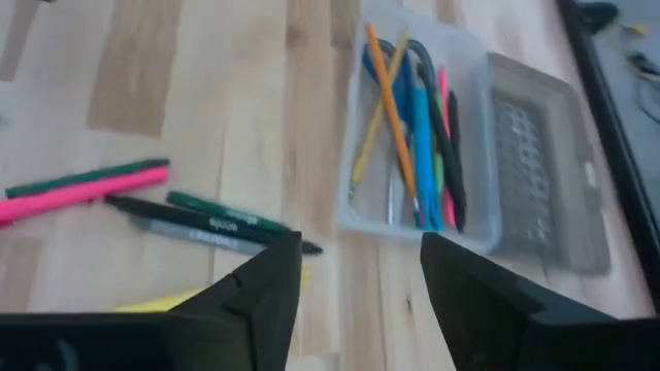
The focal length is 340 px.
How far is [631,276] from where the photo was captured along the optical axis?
0.357 meters

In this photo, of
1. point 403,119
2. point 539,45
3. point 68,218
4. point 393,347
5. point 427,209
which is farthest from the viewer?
point 539,45

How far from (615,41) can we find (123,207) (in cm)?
64.7

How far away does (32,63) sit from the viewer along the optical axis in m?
0.222

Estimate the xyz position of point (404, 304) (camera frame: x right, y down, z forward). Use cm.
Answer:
(5.6, 9.0, 25.8)

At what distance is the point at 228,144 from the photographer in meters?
0.251

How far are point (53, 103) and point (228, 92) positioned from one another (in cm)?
11.3

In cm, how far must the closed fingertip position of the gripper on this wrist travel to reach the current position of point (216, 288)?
5.3

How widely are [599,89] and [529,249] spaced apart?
26.8 cm

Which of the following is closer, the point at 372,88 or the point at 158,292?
the point at 158,292

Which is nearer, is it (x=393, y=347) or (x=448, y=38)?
(x=393, y=347)

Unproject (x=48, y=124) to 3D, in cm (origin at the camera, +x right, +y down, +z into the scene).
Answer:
(-18.2, -4.1, 21.4)

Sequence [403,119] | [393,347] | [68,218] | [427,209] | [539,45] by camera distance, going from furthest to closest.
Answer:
1. [539,45]
2. [403,119]
3. [427,209]
4. [393,347]
5. [68,218]

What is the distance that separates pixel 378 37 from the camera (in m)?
0.320

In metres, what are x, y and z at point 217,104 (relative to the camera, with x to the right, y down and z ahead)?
(-0.089, -0.064, 0.258)

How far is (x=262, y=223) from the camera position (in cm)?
23.3

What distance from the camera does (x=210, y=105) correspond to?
0.839 feet

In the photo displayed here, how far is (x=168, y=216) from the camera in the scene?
0.214 metres

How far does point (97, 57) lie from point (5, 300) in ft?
0.542

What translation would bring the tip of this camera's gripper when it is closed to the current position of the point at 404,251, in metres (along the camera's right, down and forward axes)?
(0.048, 0.033, 0.163)

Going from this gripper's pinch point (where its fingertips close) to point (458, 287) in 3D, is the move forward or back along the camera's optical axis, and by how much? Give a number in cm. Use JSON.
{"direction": "back", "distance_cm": 2.8}

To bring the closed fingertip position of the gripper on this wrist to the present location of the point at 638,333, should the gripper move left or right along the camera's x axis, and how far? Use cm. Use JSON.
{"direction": "right", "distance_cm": 2.5}

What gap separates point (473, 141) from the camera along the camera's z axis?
12.04 inches

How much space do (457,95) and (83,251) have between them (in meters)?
0.335

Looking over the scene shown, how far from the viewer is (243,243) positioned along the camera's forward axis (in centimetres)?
22.6

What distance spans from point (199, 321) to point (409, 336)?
0.242 metres

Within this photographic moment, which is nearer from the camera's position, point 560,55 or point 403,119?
point 403,119
